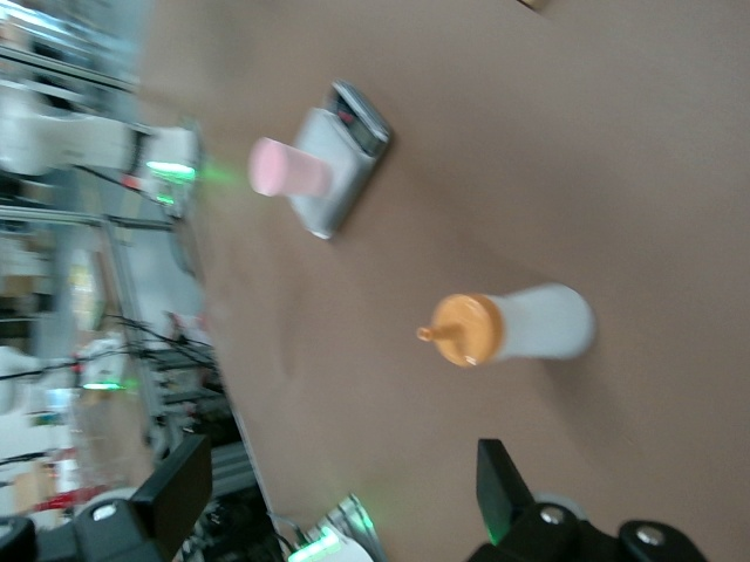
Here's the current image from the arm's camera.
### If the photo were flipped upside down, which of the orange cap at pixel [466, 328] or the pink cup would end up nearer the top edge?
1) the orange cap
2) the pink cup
1) the orange cap

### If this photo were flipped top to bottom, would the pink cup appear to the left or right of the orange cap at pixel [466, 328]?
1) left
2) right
1) left

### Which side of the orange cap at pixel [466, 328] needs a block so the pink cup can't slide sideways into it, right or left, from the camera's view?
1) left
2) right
1) left

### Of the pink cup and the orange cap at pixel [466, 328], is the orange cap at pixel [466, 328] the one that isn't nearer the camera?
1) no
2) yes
1) no

